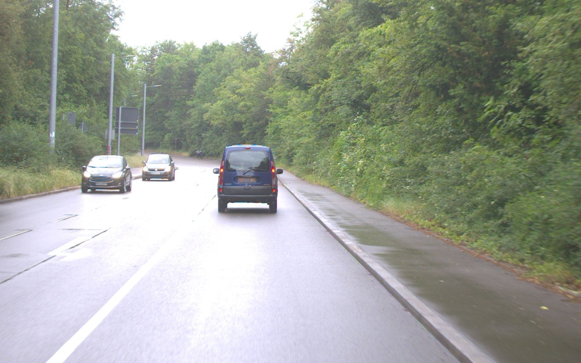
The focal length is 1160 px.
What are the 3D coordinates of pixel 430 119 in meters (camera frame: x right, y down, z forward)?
(3.71, -1.64, 30.76)

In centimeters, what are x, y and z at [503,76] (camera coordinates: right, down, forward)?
(369, -181, 2011)

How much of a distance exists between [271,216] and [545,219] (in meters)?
16.1

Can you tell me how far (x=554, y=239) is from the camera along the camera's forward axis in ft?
46.2

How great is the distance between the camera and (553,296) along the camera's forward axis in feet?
41.2

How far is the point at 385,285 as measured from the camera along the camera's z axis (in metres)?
14.1

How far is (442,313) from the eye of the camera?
10.9 m

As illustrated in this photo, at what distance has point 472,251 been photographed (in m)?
18.4

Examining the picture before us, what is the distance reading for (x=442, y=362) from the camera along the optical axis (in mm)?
8900

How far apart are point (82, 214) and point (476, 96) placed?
39.3 ft

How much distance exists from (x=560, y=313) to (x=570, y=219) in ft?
8.75

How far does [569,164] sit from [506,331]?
7.53 metres

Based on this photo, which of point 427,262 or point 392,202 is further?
point 392,202

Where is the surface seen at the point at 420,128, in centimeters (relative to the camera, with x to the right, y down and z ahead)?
(376, -153, 3364)

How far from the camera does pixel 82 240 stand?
66.3 feet

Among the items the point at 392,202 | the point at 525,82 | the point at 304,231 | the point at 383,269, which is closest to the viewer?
the point at 383,269

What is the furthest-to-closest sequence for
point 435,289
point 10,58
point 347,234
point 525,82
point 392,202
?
1. point 10,58
2. point 392,202
3. point 347,234
4. point 525,82
5. point 435,289

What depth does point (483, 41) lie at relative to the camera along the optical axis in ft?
67.0

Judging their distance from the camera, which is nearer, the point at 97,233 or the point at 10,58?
the point at 97,233

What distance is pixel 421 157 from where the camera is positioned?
104 feet

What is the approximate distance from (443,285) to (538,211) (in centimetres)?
214

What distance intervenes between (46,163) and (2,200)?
964 cm

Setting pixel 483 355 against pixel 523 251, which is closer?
pixel 483 355
